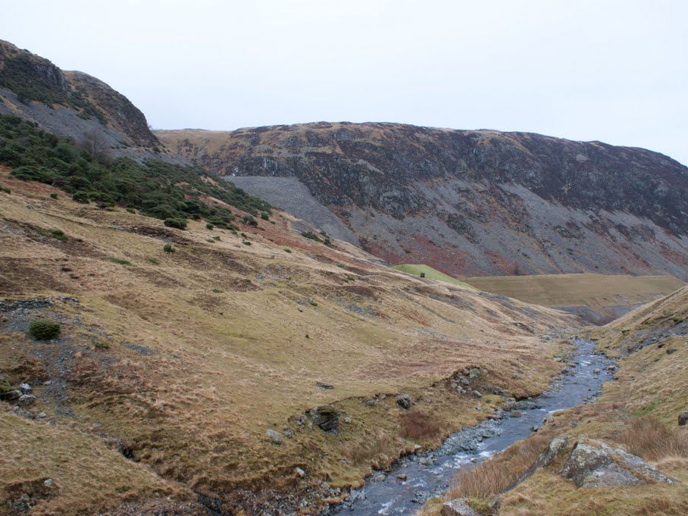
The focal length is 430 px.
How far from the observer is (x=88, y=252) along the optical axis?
34.4 meters

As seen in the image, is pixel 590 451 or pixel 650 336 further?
pixel 650 336

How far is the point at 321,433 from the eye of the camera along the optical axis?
793 inches

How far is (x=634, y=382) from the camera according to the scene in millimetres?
28498

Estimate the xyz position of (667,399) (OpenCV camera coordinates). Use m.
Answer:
(15.98, 7.00, 20.49)

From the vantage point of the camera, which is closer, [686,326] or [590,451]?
[590,451]

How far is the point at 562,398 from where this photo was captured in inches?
1190

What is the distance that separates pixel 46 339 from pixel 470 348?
1305 inches

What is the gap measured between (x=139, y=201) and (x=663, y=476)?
58.4 metres

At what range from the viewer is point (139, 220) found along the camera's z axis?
47870mm

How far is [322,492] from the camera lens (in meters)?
16.8

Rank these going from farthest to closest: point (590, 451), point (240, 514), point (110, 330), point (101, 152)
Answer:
point (101, 152) > point (110, 330) > point (240, 514) > point (590, 451)

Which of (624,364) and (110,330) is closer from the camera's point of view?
(110,330)

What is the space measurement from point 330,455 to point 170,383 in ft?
26.2

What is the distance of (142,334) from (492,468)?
1873 cm

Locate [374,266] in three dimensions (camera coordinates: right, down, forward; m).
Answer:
(5.36, 1.47, 73.55)

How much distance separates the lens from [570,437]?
18751 mm

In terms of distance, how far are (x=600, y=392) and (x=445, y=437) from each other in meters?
15.0

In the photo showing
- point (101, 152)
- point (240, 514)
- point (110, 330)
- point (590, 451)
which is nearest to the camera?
point (590, 451)

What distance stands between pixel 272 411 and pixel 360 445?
4.48m

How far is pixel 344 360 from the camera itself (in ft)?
101

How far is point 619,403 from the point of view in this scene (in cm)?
2370

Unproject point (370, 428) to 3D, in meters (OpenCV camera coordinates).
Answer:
(1.39, 8.73, 21.79)
